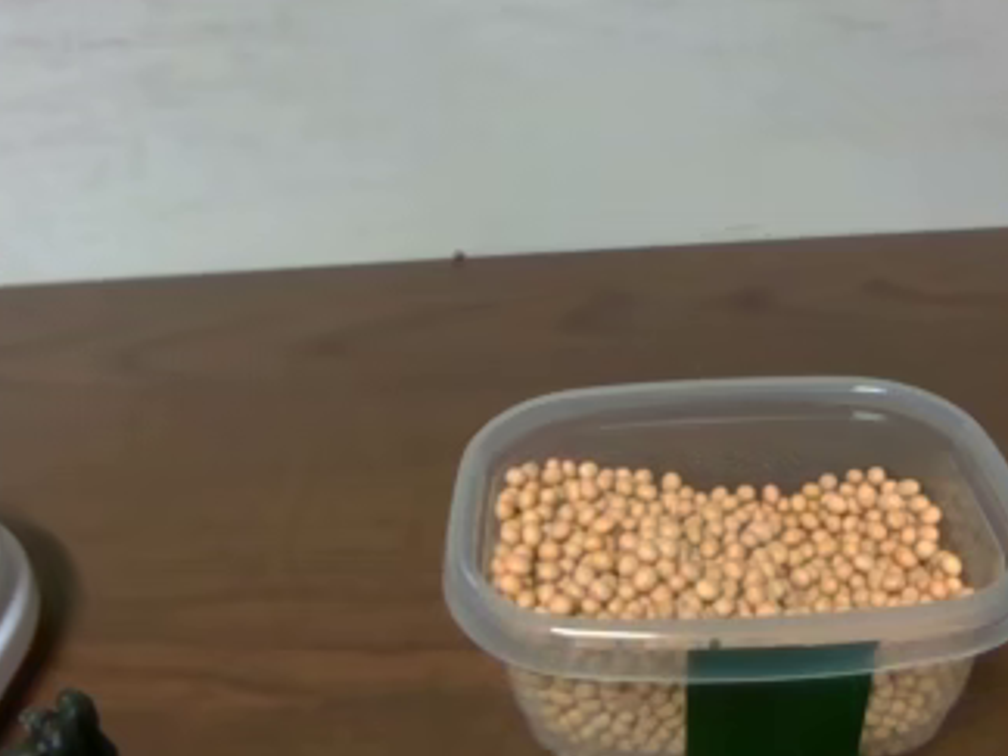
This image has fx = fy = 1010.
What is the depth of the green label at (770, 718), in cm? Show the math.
Physical size: about 4.6 cm
Edges: (689, 718), (863, 718)
Apparent size = 863 - 689 = 174 px
Depth = focal length * physical size / apparent size = 1010 * 4.6 / 174 = 26.7 cm
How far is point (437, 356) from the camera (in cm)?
51.5
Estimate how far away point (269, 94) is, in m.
0.56
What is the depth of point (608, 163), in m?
0.59
